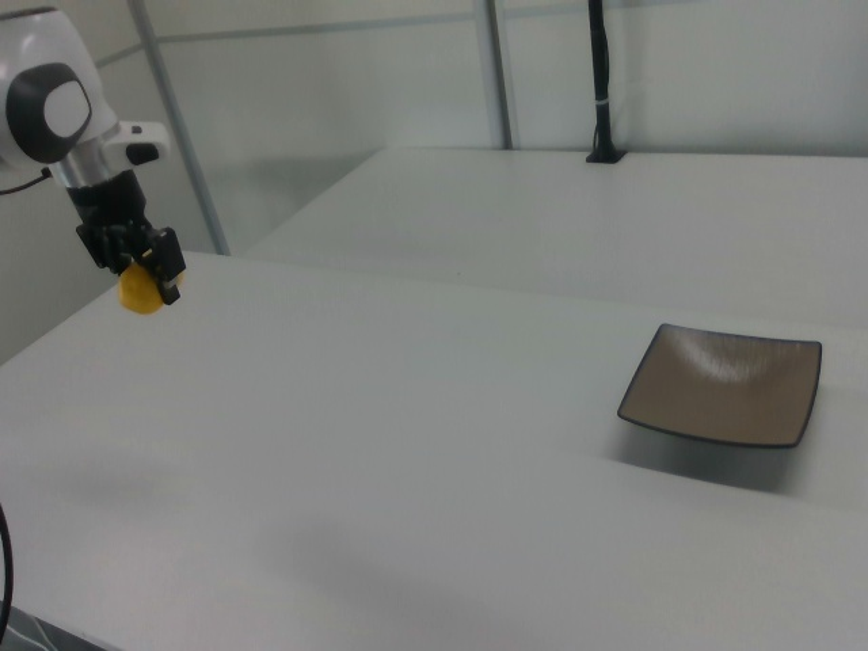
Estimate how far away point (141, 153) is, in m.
0.90
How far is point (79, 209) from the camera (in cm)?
92.8
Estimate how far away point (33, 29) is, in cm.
79.8
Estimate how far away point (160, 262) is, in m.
0.96
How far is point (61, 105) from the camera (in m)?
0.79
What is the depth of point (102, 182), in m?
0.91
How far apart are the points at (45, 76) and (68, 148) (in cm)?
7.0
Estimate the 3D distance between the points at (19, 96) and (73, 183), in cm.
14.8
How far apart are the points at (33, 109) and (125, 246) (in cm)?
22.5
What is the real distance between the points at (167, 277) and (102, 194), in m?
0.12
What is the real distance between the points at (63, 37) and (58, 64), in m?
0.03
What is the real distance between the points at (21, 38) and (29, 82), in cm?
5.9
